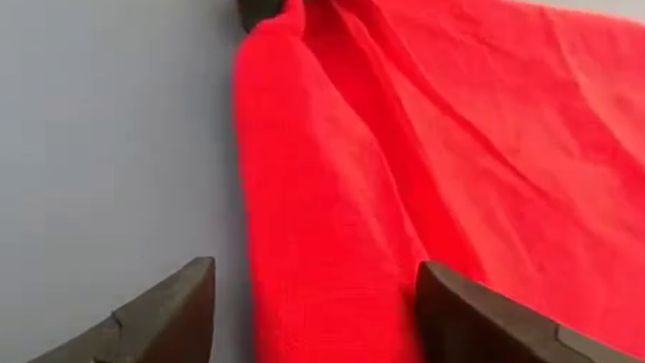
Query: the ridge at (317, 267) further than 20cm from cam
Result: No.
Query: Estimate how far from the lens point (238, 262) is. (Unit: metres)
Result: Approx. 0.127m.
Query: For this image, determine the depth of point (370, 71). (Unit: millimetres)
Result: Approx. 185mm.
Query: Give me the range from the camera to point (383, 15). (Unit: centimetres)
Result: Approx. 20.3cm.
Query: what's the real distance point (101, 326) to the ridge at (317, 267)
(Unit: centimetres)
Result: Approx. 5.5cm.
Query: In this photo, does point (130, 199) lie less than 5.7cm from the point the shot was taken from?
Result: No.
